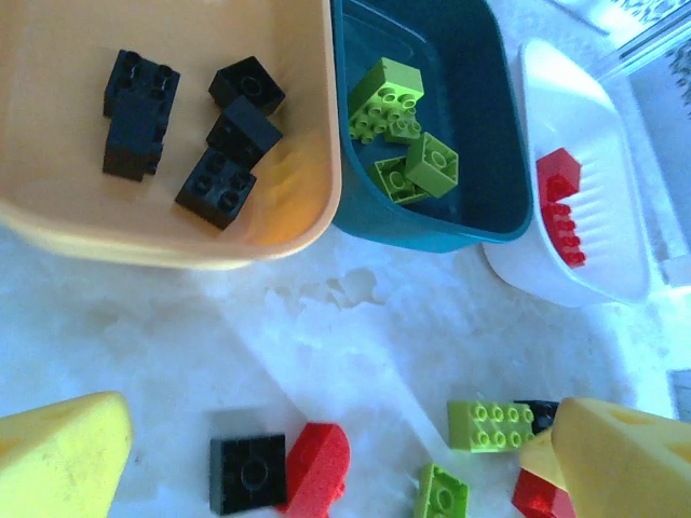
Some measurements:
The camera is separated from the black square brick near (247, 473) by 19.5 centimetres.
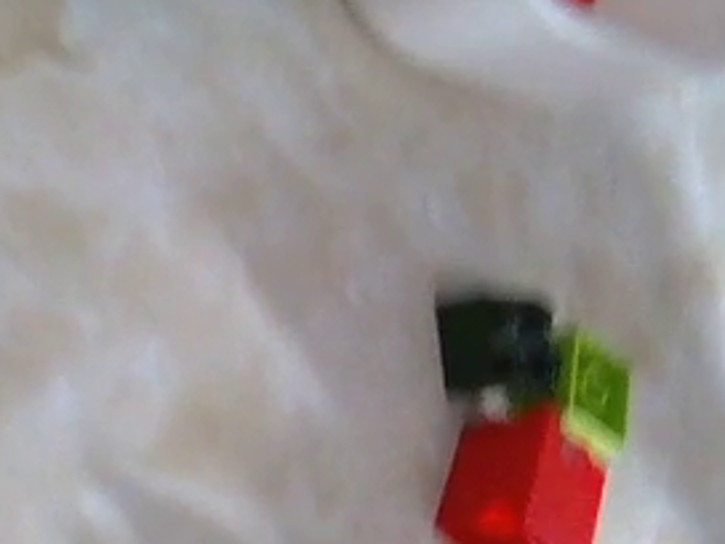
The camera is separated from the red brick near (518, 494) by 31.4 centimetres.
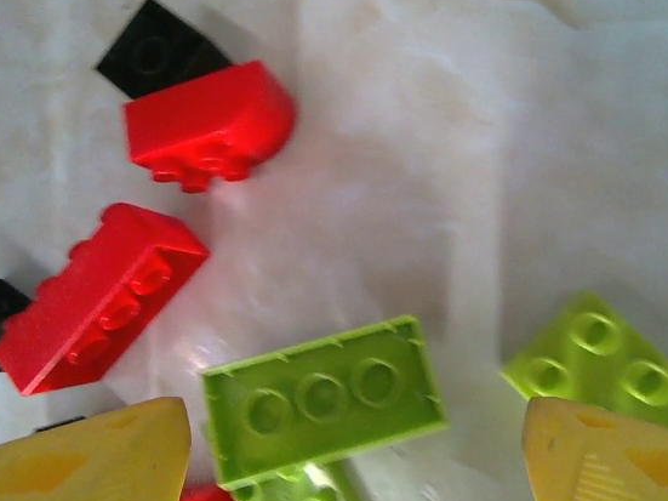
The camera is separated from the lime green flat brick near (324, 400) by 13.5 centimetres.
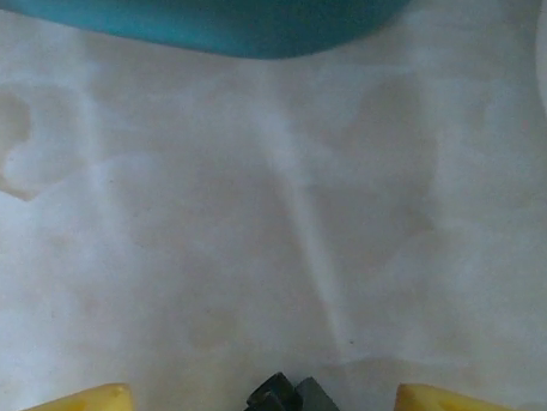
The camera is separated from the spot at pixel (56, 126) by 11.5 centimetres.
